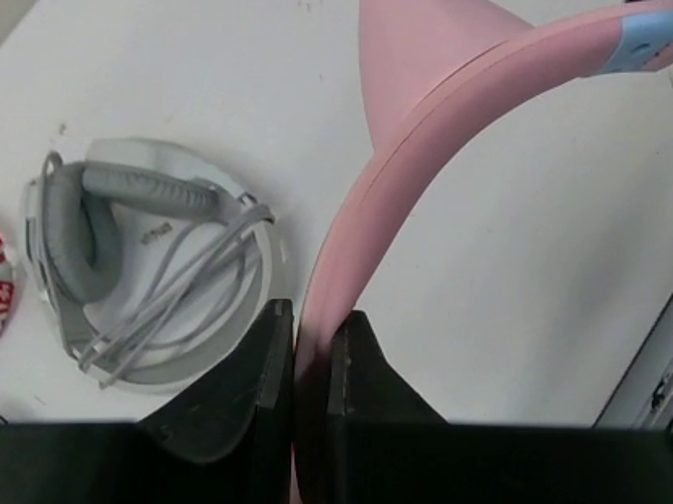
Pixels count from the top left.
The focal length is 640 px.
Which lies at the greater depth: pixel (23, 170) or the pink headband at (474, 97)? Of pixel (23, 170) and the pink headband at (474, 97), the one farther from the camera is pixel (23, 170).
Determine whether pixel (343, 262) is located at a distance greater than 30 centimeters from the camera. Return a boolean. false
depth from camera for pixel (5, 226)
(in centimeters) In this image, the depth of pixel (5, 226) is roughly 61.4 centimeters.
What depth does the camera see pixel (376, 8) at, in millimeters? Relative to the camera, pixel (376, 8) sits at a depth of 162 millimeters.
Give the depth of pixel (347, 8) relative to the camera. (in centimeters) The distance between the lens and pixel (347, 8) is 59.5 centimeters.
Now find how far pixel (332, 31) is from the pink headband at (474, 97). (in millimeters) The Euclidean distance from the pink headband at (474, 97) to pixel (332, 31) measures 493 millimeters.
